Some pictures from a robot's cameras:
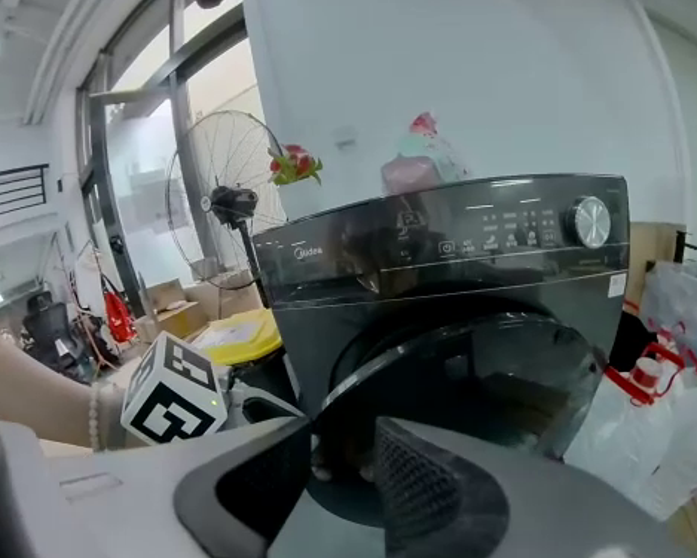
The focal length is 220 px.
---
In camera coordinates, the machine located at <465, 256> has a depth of 264 mm.
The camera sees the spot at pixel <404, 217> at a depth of 275 mm.
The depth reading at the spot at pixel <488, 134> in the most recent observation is 786 mm.
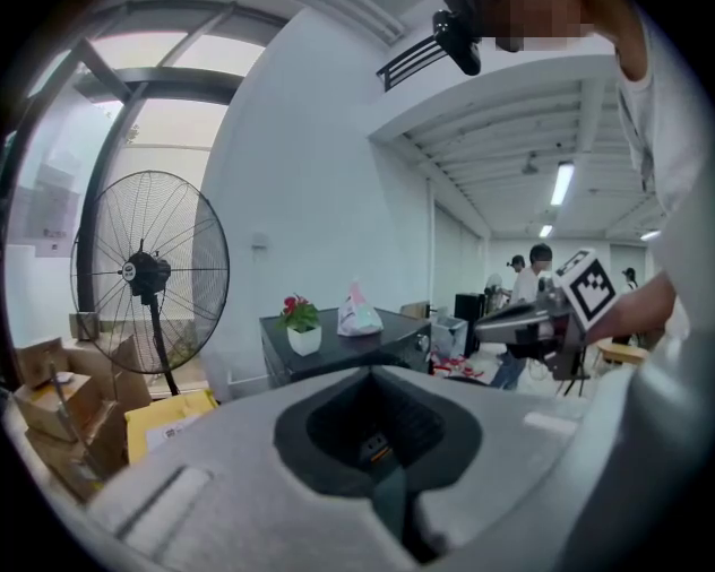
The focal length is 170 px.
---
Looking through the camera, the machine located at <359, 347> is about 464 mm away.
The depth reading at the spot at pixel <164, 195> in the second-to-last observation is 1443 mm.
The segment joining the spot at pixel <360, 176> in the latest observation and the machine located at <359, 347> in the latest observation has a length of 1361 mm.
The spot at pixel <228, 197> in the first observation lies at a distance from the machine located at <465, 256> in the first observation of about 945 mm.
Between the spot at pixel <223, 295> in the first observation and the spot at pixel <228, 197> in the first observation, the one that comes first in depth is the spot at pixel <228, 197> in the first observation.
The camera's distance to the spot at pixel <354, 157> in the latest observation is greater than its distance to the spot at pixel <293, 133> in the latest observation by 332 mm.
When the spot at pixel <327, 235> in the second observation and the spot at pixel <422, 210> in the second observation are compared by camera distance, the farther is the spot at pixel <422, 210> in the second observation.
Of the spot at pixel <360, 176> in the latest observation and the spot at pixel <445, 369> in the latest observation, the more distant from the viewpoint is the spot at pixel <360, 176> in the latest observation.
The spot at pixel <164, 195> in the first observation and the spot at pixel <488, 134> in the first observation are 2114 mm apart.
